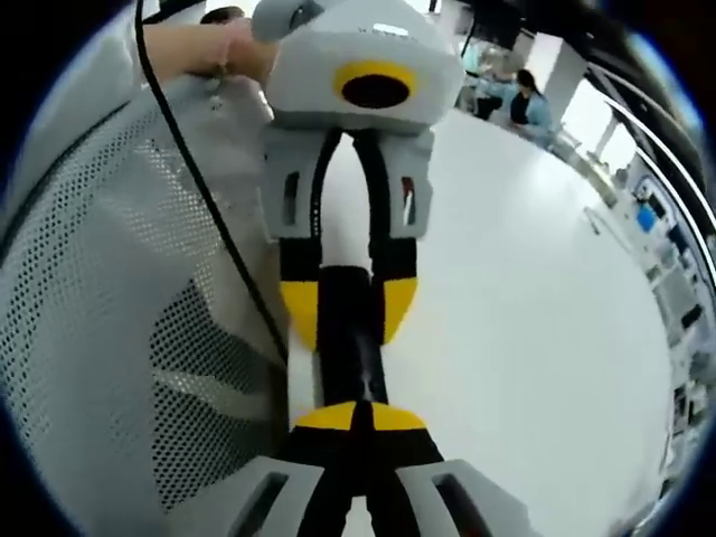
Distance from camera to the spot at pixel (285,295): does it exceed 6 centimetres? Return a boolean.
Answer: True
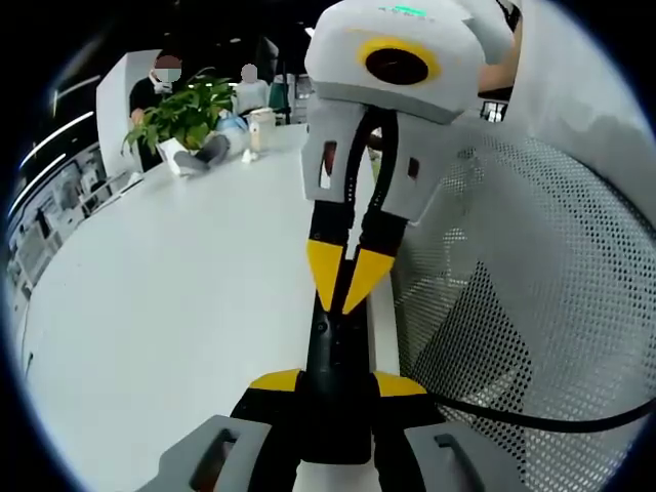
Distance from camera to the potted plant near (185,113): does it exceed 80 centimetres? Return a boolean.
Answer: False
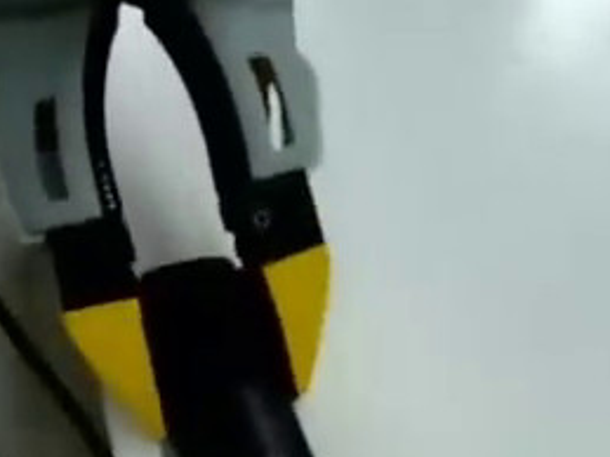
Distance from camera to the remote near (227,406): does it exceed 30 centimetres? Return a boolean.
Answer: False
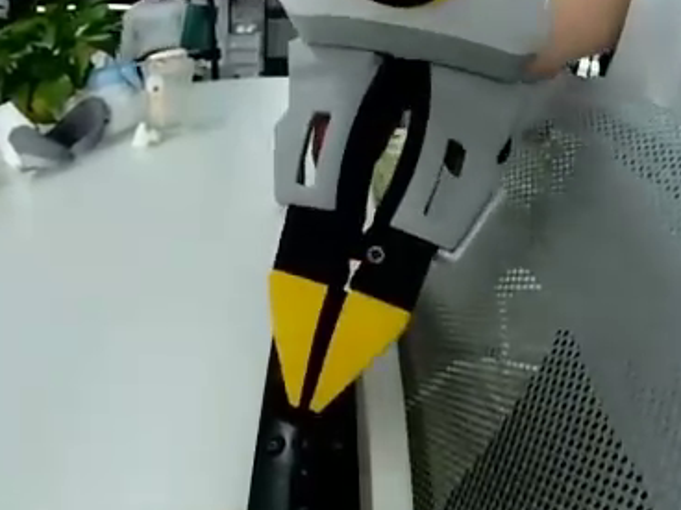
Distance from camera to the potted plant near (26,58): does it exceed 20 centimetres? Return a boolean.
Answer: True
